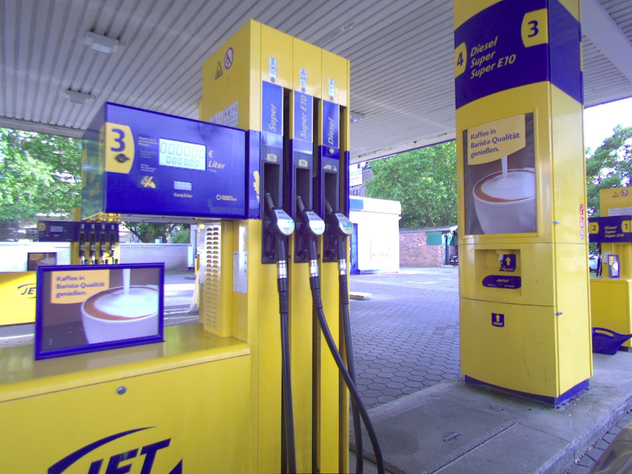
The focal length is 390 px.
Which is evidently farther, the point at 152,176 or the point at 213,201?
the point at 213,201

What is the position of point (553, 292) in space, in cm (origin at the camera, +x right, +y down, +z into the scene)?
(871, 196, 1427)

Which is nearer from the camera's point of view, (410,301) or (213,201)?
(213,201)

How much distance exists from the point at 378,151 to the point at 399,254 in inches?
514

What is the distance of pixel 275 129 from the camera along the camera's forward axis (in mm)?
1769

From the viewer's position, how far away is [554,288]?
15.9m

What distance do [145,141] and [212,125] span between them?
0.27 m

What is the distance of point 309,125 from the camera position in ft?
6.03

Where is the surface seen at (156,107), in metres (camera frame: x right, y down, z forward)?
(-0.50, -0.39, 1.23)

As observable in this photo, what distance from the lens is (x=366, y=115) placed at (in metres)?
1.80

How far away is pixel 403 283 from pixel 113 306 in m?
12.5

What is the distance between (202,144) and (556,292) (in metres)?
16.1

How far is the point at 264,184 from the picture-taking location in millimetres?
1749

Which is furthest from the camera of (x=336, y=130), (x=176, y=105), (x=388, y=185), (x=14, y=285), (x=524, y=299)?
(x=388, y=185)

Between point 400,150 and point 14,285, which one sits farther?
point 400,150

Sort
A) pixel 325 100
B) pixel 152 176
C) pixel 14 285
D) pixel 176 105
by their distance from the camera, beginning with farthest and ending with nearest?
pixel 14 285
pixel 325 100
pixel 176 105
pixel 152 176

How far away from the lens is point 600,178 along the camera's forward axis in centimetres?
2358

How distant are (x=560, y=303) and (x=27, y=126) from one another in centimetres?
1553

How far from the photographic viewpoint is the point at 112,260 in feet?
26.1

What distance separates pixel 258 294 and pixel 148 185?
11.5 meters

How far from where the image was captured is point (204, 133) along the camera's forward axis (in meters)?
1.53

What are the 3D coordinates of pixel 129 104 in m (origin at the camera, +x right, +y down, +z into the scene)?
(-0.66, -0.45, 1.39)

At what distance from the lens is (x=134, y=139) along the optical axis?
122 cm
